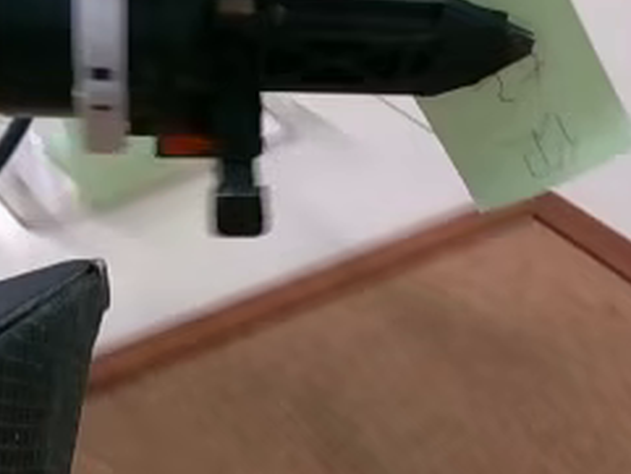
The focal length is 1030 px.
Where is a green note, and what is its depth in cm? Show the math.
Pixel: (548, 119)
Endpoints: (428, 115), (589, 37)
Size in the image = sqrt((589 - 428)^2 + (115 - 37)^2) = 179 px
Physical size ≈ 5.1 cm
Distance from the camera = focal length * physical size / size in the image = 1030 * 5.1 / 179 = 29.3 cm
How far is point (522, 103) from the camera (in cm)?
29.7
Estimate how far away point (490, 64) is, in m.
0.28
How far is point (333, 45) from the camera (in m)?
0.26
